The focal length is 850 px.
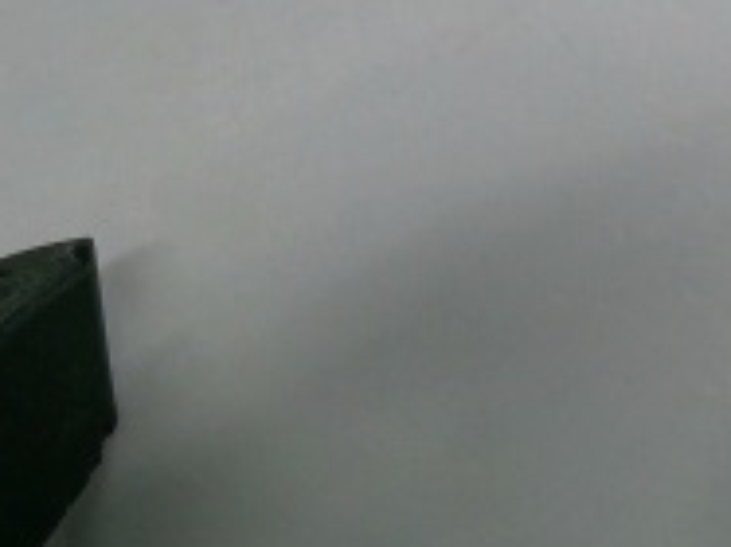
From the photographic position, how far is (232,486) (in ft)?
0.327

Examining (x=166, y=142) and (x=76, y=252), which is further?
(x=166, y=142)

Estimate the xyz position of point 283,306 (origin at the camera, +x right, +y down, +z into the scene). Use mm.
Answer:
(-10, 4, 107)

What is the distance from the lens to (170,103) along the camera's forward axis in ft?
0.393

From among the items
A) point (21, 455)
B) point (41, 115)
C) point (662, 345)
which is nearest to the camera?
point (21, 455)

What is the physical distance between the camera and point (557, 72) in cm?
11.6

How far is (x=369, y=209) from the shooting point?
11.1 centimetres

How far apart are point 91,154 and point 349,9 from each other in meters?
0.042

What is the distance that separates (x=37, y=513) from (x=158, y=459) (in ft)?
0.077

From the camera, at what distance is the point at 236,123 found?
0.386ft

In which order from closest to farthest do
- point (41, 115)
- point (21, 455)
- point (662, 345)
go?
point (21, 455) < point (662, 345) < point (41, 115)

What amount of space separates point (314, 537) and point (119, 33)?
0.251 ft

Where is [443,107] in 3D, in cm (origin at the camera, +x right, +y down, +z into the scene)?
(1.1, -2.3, 11.6)

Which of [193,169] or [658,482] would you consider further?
[193,169]

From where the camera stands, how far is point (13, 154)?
0.391 ft

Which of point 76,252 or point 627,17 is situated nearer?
point 76,252

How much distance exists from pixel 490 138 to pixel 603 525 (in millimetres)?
51

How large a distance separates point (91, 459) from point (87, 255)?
0.022 m

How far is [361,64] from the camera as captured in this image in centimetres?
11.9

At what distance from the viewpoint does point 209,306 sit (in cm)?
10.8

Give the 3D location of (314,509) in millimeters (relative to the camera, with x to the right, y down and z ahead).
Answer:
(-5, 26, 98)

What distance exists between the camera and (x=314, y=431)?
0.332 ft

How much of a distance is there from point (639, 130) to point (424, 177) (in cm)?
3.0
